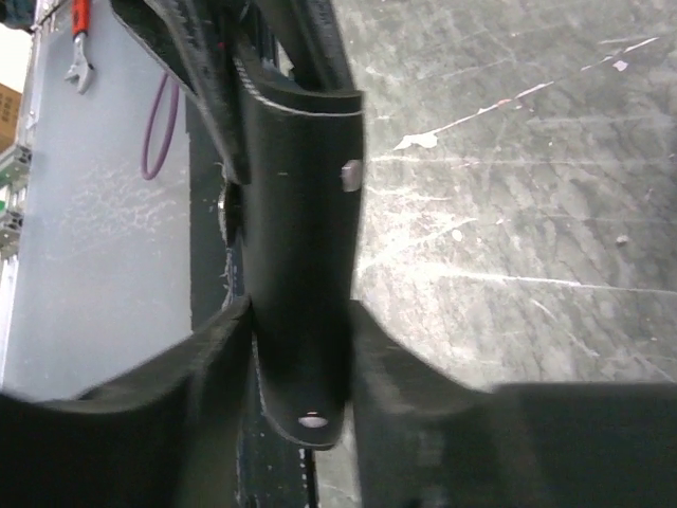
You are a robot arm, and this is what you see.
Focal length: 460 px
- Work out how far pixel <7, 120> is from the camera's viewpoint. Tell me briefly.
- I'd say 2.289 m.
- What is the distance between the camera and pixel <156, 378>? Tell me briefly.
- It's roughly 0.080 m from the lens.
- Estimate how far from the lens pixel <289, 342> is. Tell me briefly.
- Roughly 0.117 m.
